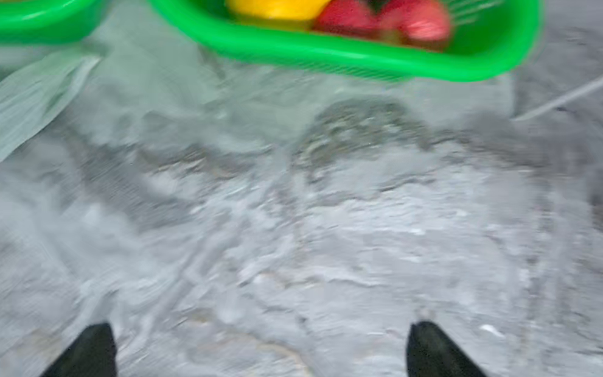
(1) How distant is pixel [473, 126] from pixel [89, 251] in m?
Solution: About 0.316 m, straight-line.
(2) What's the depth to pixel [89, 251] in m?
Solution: Estimated at 0.276 m.
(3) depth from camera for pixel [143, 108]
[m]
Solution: It's roughly 0.298 m from the lens.
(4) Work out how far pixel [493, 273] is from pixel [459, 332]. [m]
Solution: It's about 0.052 m.
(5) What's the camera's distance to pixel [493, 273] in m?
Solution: It's 0.343 m away.
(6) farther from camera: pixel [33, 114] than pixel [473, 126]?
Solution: Nope
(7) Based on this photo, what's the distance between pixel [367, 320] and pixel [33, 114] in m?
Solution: It's about 0.257 m.
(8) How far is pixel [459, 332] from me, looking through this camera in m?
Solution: Around 0.329 m.
